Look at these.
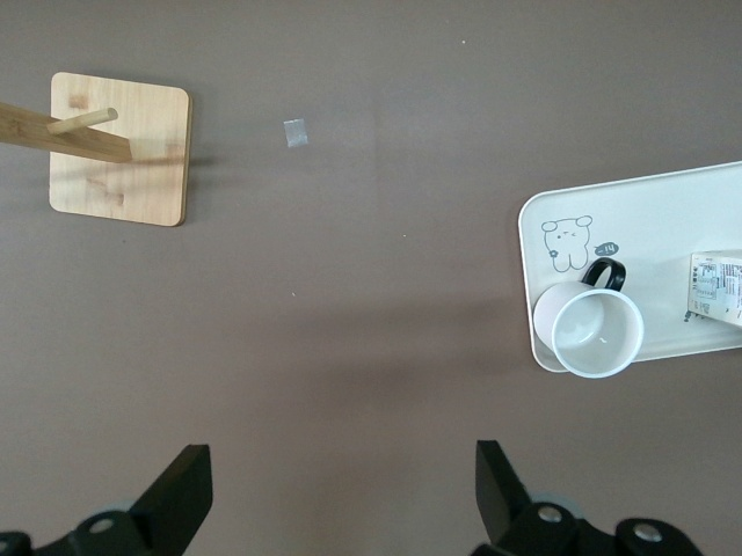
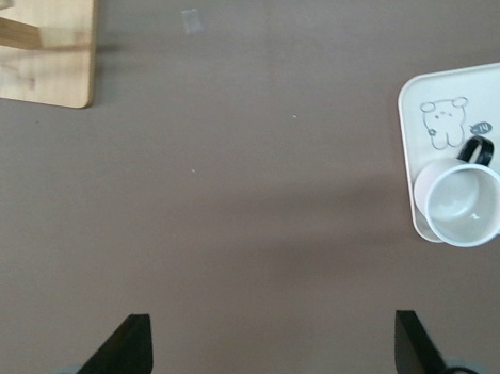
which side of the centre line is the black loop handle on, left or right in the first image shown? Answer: right
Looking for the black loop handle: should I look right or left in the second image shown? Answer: right
